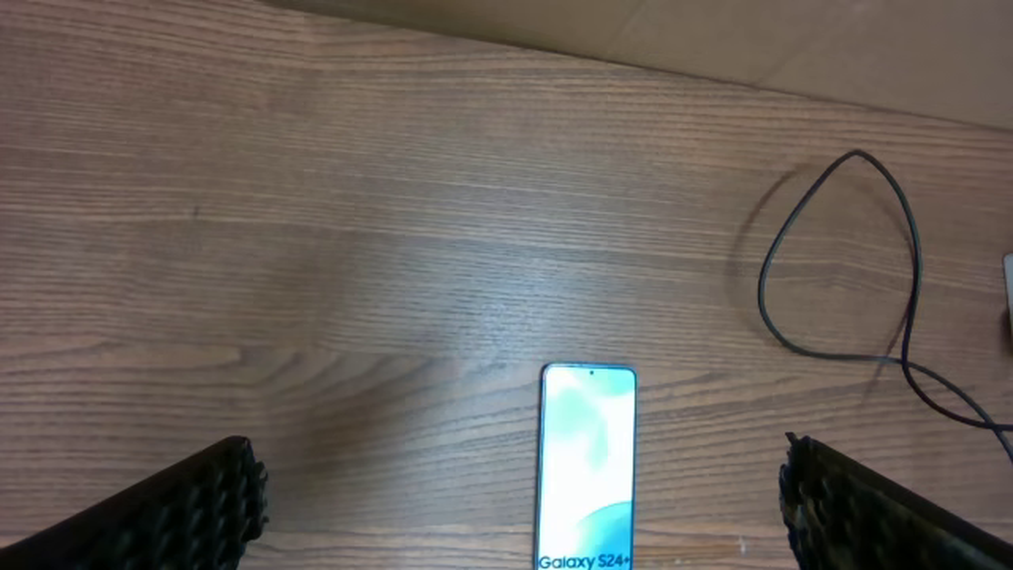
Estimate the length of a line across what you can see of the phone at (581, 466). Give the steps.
Actual span ~ 7.4 cm
Edges: (539, 465), (634, 468)
Apparent span = sqrt((634 - 539)**2 + (468 - 465)**2) = 95 px
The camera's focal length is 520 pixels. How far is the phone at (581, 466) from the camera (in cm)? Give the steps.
Distance from the camera = focal length * actual span / apparent span = 520 * 7.4 / 95 = 40.5 cm
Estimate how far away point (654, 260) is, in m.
0.42
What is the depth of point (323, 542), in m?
0.35
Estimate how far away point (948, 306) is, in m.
0.48
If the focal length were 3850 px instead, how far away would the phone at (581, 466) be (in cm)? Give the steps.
Distance from the camera = focal length * actual span / apparent span = 3850 * 7.4 / 95 = 299.9 cm
